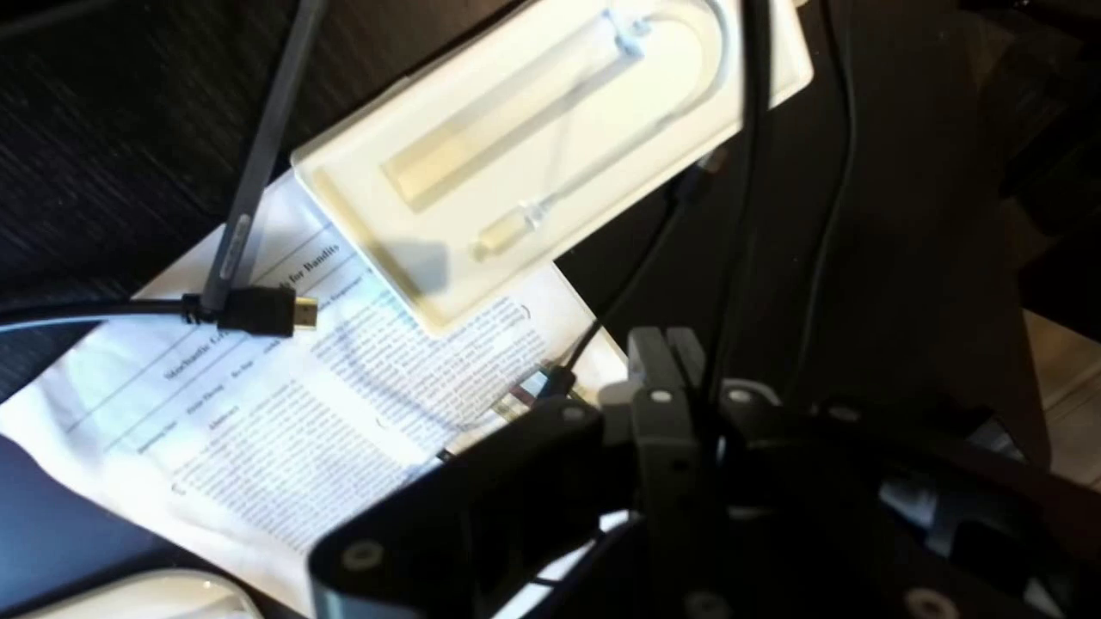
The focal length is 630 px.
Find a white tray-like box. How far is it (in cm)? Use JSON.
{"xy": [431, 284], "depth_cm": 26.6}
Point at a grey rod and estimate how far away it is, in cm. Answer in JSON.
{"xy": [262, 154], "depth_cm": 23.3}
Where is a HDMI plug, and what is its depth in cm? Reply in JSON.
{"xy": [259, 312], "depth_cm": 25.4}
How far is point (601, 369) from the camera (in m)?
0.335
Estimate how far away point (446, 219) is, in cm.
26.3
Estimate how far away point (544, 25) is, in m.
0.252
